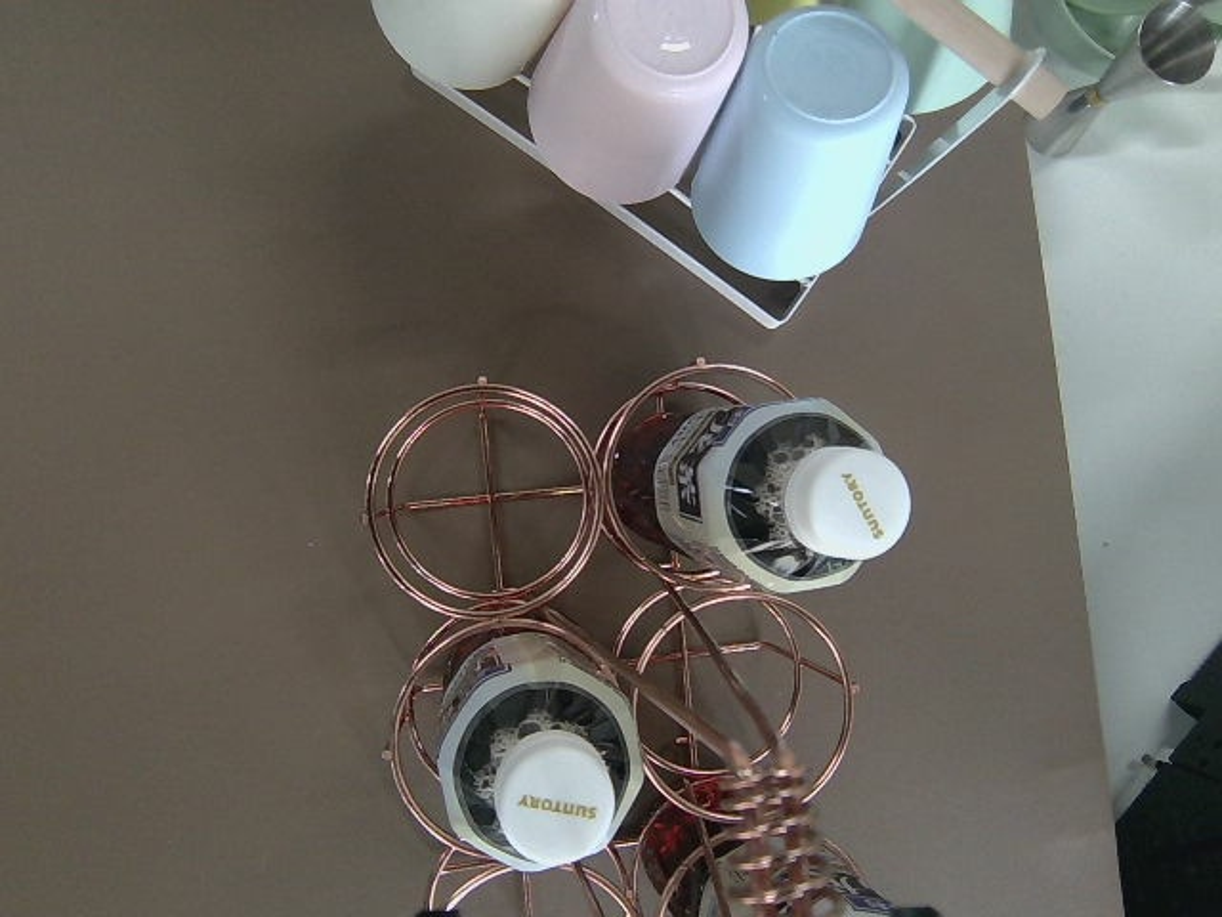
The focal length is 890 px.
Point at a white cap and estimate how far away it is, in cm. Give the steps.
Location: (846, 495)
Endpoints: (785, 503), (909, 503)
Span in the image = 909 - 785 = 124 px
Real span ≈ 3.3 cm
Depth = focal length · real span / span in the image = 890 · 3.3 / 124 = 23.7 cm
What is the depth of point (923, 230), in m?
0.475
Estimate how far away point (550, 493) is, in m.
0.444
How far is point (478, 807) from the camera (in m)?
0.252
